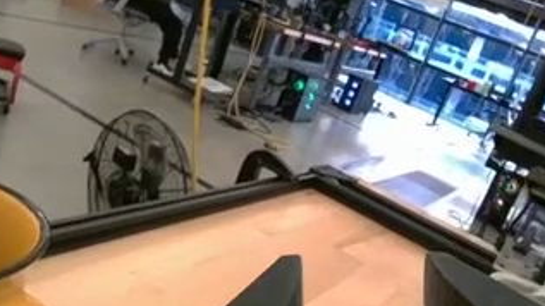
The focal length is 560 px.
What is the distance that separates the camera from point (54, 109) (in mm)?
3424

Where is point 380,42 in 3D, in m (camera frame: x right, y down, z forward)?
(0.973, -0.985, 4.953)

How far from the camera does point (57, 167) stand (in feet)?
8.83

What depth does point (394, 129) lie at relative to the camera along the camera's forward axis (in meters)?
5.42

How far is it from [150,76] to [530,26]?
10.667 ft

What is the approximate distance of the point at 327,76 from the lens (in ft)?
15.82

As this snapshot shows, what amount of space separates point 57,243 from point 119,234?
6.7 centimetres

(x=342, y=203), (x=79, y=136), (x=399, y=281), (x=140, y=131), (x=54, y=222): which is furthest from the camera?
(x=79, y=136)

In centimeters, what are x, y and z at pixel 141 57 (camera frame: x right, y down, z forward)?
(-118.4, -86.8, 522.0)

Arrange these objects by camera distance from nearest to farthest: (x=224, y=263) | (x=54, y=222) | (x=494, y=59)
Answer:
(x=54, y=222)
(x=224, y=263)
(x=494, y=59)

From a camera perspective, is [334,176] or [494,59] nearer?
[334,176]

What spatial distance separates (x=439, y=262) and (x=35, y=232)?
0.764 ft

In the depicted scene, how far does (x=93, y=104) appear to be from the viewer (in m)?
3.75

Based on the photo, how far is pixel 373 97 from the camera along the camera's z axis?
500.5 cm

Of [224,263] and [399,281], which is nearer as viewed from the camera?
[224,263]

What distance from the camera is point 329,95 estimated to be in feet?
16.57

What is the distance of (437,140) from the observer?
190.68 inches

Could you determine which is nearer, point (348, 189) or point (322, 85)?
point (348, 189)

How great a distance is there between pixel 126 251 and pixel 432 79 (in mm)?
4739

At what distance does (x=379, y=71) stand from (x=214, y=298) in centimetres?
471.5

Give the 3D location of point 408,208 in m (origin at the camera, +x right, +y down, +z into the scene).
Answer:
(0.204, 0.084, 0.819)

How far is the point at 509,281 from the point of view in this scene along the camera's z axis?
58.2 cm

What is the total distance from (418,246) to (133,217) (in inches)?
15.62
